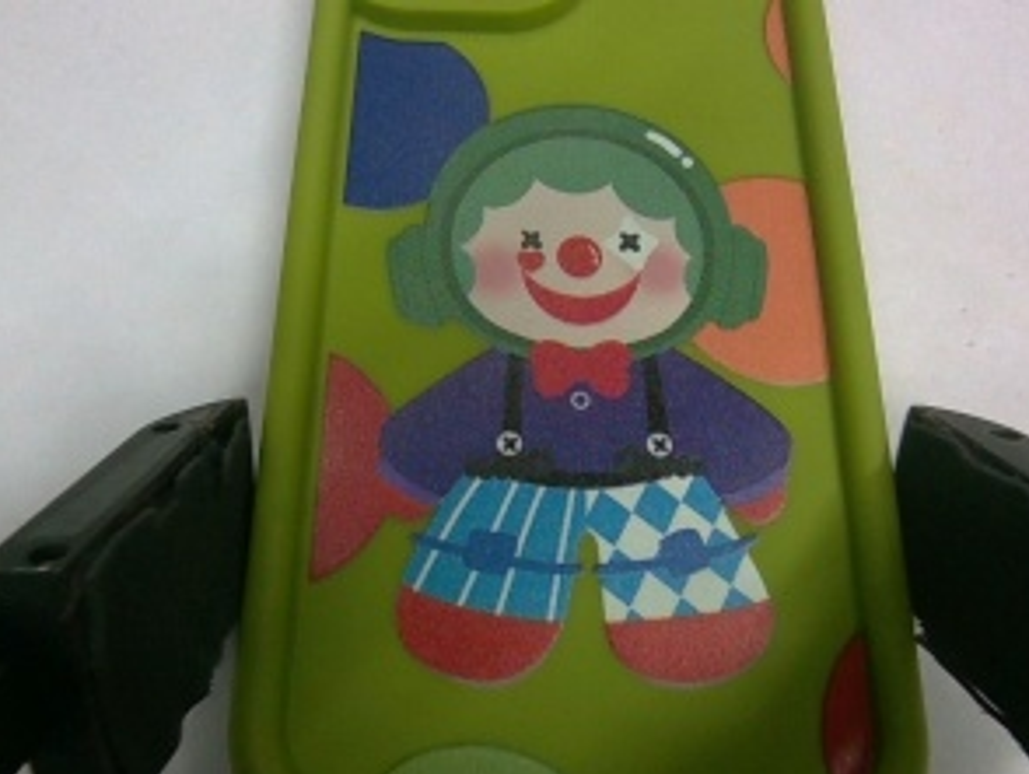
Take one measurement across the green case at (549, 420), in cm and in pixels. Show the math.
Actual size ≈ 6.9 cm
Edges: (267, 420), (880, 420)
Apparent size = 880 - 267 = 613 px
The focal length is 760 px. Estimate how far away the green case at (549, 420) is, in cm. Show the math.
Distance = focal length × actual size / apparent size = 760 × 6.9 / 613 = 8.6 cm
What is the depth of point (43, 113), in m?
0.12
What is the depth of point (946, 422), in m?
0.08
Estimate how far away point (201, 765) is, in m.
0.09
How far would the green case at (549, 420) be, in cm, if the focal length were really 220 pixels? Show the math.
Distance = focal length × actual size / apparent size = 220 × 6.9 / 613 = 2.5 cm
